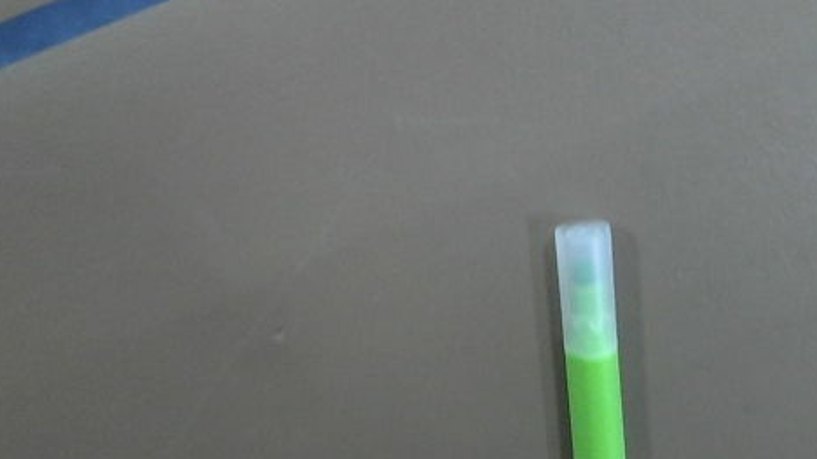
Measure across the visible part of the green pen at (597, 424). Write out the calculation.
True size ~ 1.5 cm
Opposite edges: (571, 427), (621, 423)
Size in the image = sqrt((621 - 571)**2 + (427 - 423)**2) = 50 px
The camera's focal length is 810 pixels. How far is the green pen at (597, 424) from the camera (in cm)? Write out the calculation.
Distance = focal length * true size / size in the image = 810 * 1.5 / 50 = 24.3 cm
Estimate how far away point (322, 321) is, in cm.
22.7
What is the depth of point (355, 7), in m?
0.208
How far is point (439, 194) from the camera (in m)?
0.223
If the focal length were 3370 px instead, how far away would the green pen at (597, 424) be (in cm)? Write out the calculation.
Distance = focal length * true size / size in the image = 3370 * 1.5 / 50 = 101.1 cm
